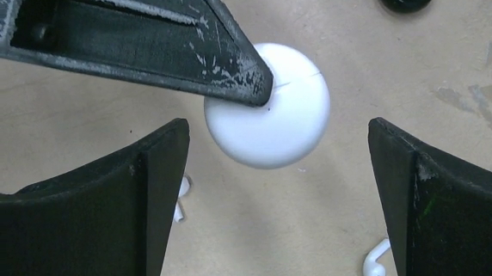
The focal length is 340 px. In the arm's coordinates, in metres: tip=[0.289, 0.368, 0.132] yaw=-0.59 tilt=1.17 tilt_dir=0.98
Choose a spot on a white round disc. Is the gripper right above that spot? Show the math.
White round disc: pixel (270, 136)
Where the gripper would land: (278, 124)
Error right in the image: about -0.002 m
Error up in the image: about -0.009 m
Image right, in the arm's axes = (cos(yaw), sin(yaw)) = (cos(-0.59), sin(-0.59)) = (0.831, -0.556)
Image up, in the arm's axes = (-sin(yaw), cos(yaw)) = (0.556, 0.831)
Move = error right * image right + error up * image up = -0.002 * (0.831, -0.556) + (-0.009) * (0.556, 0.831) = (-0.007, -0.006) m
Goal = tip + move = (0.289, 0.368) + (-0.007, -0.006) = (0.282, 0.362) m
Distance to move = sqrt((-0.007)^2 + (-0.006)^2) = 0.009 m
Lined up (within 0.02 m)? 0.009 < 0.02, so yes
